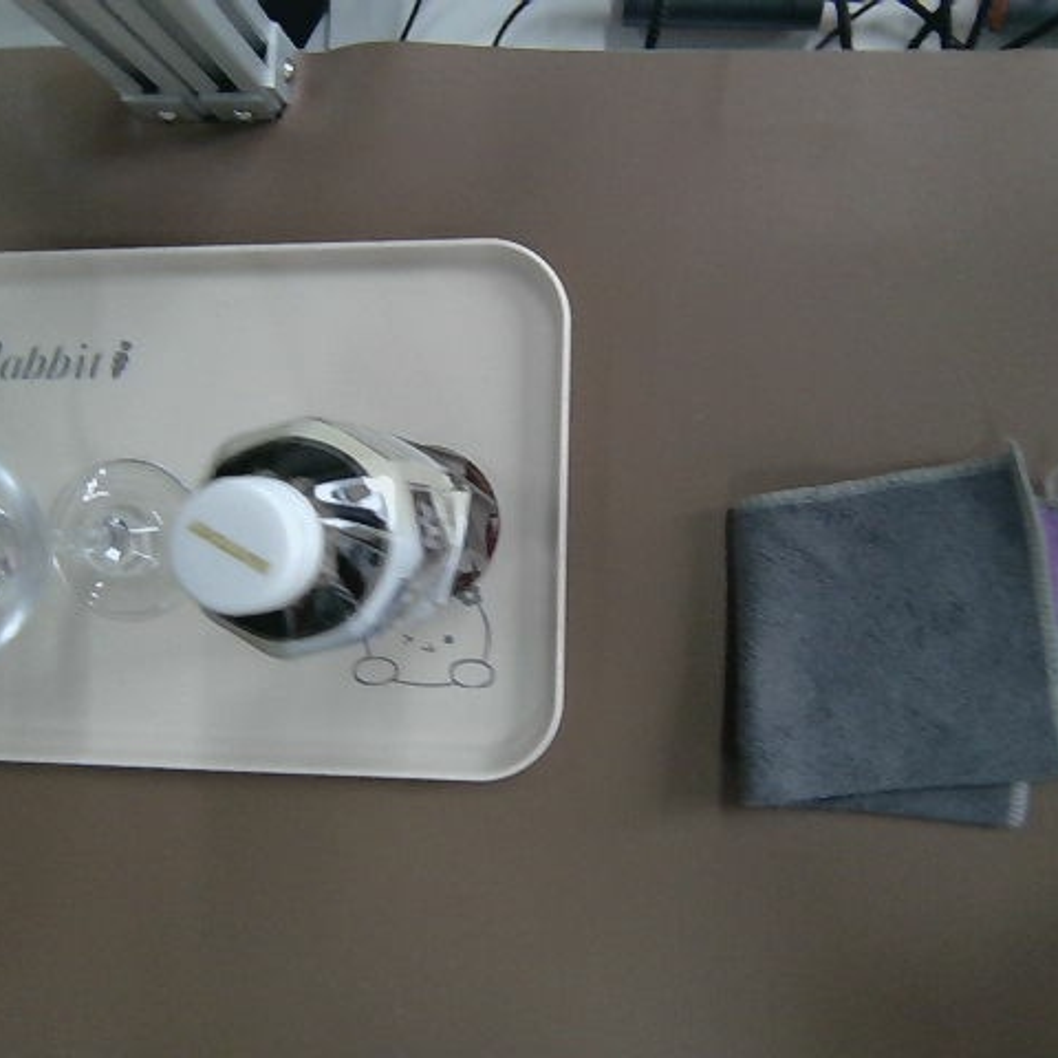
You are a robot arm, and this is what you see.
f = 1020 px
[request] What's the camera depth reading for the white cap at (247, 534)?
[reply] 22.6 cm
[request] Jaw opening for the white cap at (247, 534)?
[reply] 3.4 cm
